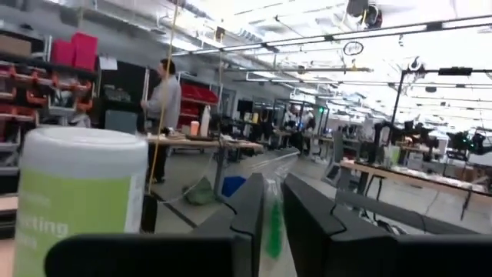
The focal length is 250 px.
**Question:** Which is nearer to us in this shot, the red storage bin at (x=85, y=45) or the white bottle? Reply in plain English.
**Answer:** The red storage bin is the nearer one.

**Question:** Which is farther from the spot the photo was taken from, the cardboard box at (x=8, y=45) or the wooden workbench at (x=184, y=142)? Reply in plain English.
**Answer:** The wooden workbench, it's more distant.

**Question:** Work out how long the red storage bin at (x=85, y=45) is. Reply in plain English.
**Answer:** Best guess, 24.3 cm.

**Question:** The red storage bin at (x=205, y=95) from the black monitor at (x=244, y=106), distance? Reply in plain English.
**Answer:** 96.4 cm

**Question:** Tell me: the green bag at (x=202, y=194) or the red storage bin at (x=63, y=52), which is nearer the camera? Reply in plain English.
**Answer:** The red storage bin, I think.

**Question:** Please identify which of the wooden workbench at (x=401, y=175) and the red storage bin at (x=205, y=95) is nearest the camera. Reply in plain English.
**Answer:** The wooden workbench.

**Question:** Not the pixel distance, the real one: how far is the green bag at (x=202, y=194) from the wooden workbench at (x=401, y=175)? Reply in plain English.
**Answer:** The distance is about 211.8 cm.

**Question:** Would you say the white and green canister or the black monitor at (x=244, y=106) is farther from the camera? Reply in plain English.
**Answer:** I think the black monitor.

